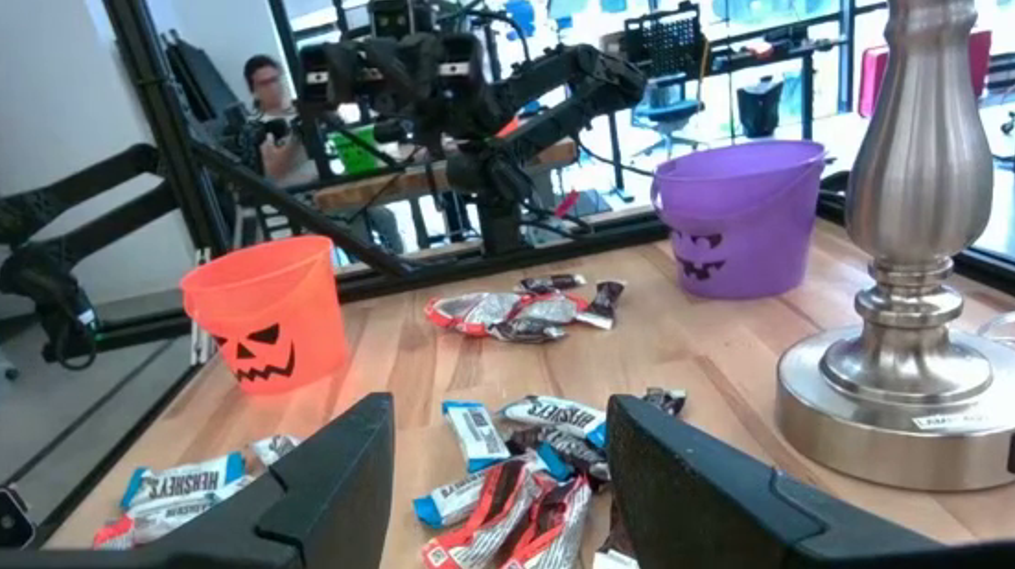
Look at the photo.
Where along the depth axis is the purple basket at pixel (734, 194), counting from the camera, in cm? Just the number.
=> 49.1
gripper aperture needed for the orange basket at pixel (260, 293), in cm? Just the number.
=> 12.0
Which sits in front relative to the camera, the orange basket at pixel (260, 293) or the candy at pixel (542, 560)?
=> candy
